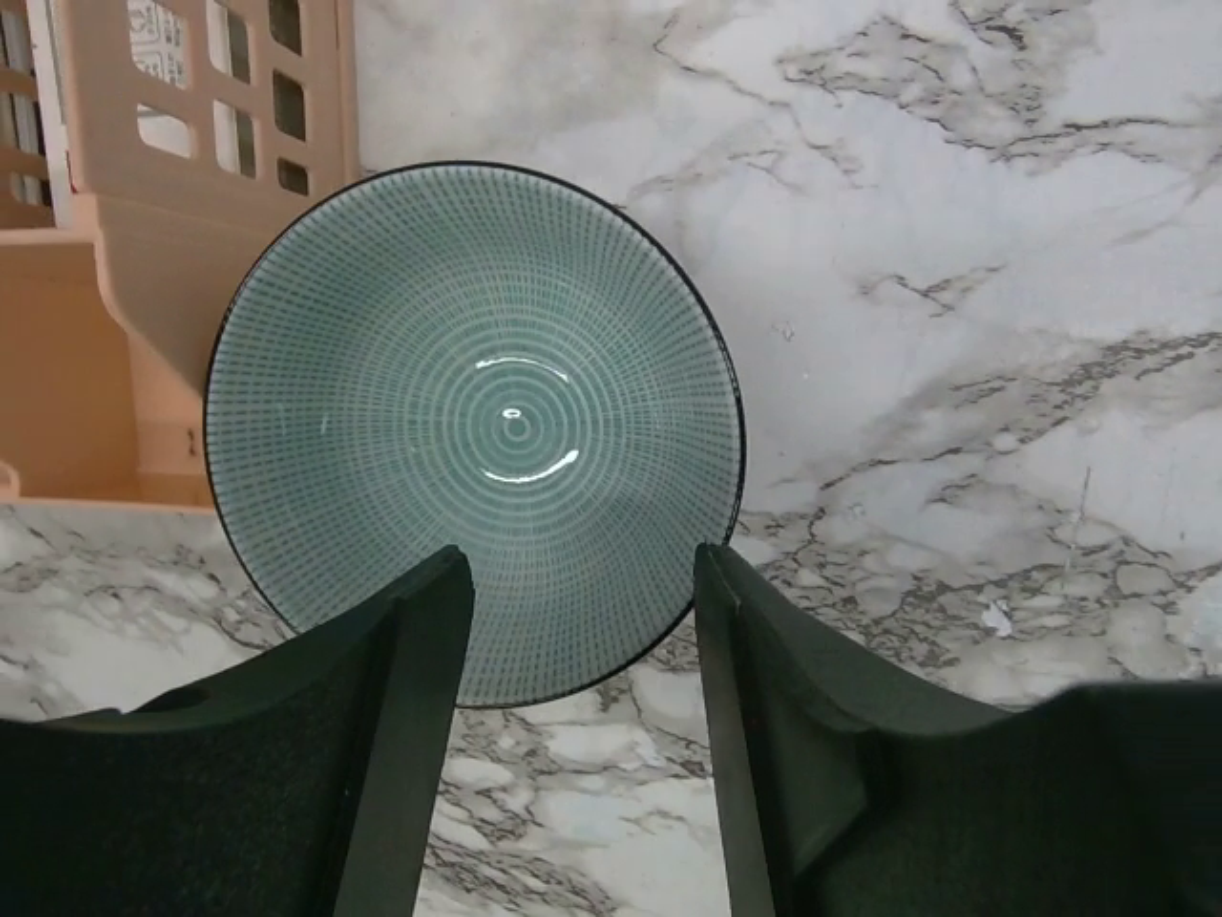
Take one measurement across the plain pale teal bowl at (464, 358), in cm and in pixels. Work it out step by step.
True size ≈ 11.1 cm
Opposite edges: (228, 316), (727, 537)
Apparent size = √((727 − 228)² + (537 − 316)²) = 546 px
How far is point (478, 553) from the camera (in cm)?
18.4
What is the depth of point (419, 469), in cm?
18.4
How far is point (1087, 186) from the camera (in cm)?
17.5
